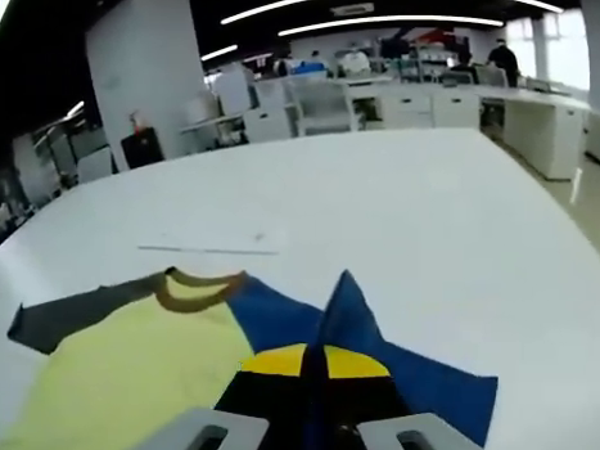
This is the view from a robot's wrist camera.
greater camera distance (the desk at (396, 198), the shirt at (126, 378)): the desk
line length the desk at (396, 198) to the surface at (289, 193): 192 mm
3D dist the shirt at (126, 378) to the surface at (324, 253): 271 mm
